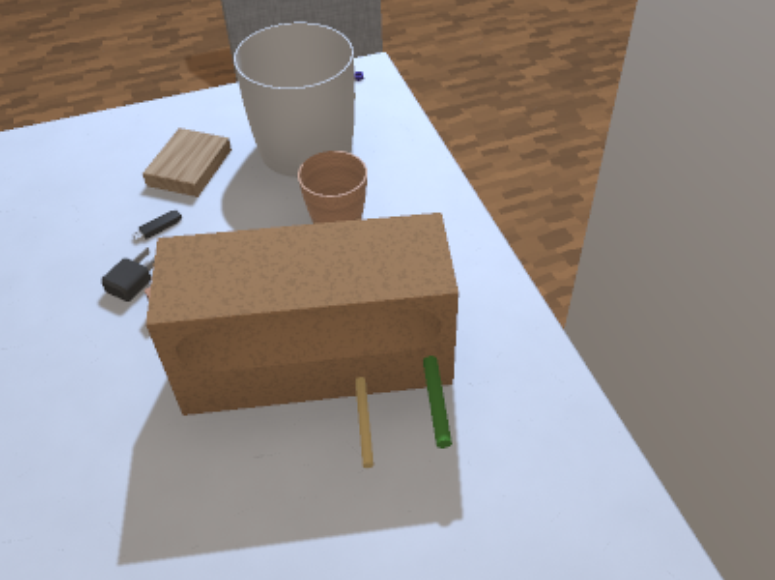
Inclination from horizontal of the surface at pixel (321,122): 87°
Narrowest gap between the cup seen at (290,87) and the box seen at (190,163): 2.3 centimetres
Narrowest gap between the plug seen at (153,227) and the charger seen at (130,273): 2.0 centimetres
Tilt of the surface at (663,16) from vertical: 0°
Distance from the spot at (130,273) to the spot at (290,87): 18.9 centimetres
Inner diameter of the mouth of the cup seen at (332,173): 5.2 centimetres
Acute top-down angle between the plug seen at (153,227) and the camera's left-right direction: 40°
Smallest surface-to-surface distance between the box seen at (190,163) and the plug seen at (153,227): 2.3 centimetres
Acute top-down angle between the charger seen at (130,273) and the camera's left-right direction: 60°
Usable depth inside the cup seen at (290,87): 9.4 centimetres
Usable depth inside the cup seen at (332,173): 4.6 centimetres
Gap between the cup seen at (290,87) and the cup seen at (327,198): 2.4 centimetres
